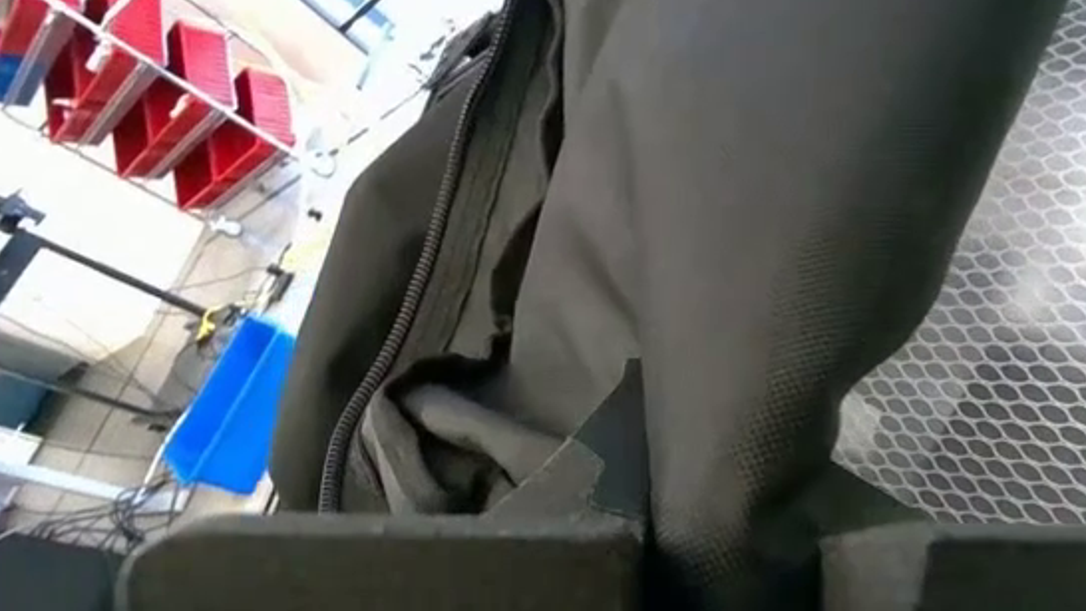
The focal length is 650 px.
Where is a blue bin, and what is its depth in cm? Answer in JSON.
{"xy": [219, 442], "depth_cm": 219.5}
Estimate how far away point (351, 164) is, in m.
3.286
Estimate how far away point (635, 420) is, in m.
0.081
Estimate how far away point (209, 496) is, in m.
2.462
